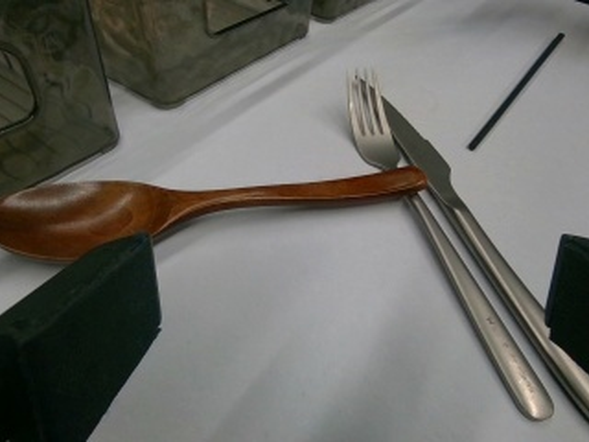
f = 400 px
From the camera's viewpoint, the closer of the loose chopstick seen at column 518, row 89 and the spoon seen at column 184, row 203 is the spoon.
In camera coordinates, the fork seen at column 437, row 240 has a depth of 17.8 centimeters.
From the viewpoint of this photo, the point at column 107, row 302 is 6.9 centimeters away.
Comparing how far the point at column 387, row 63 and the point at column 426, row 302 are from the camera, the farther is the point at column 387, row 63.
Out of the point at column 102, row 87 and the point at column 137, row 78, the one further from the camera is the point at column 137, row 78.
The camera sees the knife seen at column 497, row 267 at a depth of 16.9 centimeters.
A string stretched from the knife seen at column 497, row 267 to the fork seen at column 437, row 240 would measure 2.8 centimeters.
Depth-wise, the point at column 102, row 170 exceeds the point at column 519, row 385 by 5.7 centimeters.
